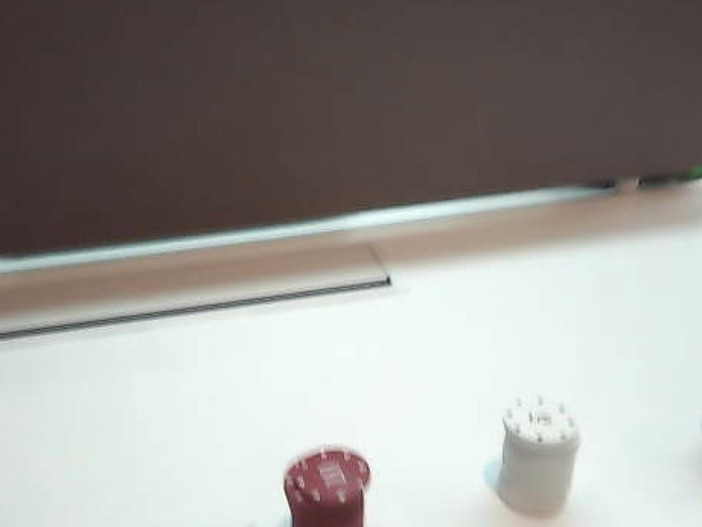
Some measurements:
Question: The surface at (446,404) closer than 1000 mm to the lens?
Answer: Yes.

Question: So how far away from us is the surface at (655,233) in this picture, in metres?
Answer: Approximately 0.717 m.

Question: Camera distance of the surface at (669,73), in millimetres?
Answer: Approximately 751 mm.

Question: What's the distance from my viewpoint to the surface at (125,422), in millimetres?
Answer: Approximately 471 mm.

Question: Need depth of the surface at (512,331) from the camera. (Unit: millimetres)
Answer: Approximately 561 mm.

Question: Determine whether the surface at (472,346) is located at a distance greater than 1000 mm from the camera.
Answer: No.

